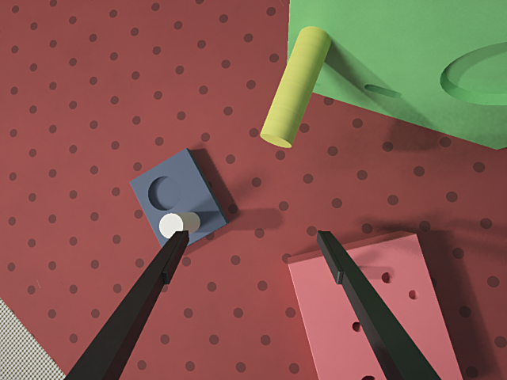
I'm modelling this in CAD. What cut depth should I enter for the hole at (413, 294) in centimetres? about 0.4 cm
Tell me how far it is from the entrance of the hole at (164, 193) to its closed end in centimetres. about 0.4 cm
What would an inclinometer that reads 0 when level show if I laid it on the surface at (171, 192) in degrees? about 0°
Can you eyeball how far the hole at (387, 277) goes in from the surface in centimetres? about 0.8 cm
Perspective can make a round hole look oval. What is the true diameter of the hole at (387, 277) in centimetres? about 0.8 cm
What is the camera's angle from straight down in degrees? about 8°
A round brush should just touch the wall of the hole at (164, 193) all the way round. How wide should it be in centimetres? about 3.1 cm
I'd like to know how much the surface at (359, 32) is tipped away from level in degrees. about 90°
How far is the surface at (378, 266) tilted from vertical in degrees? about 90°
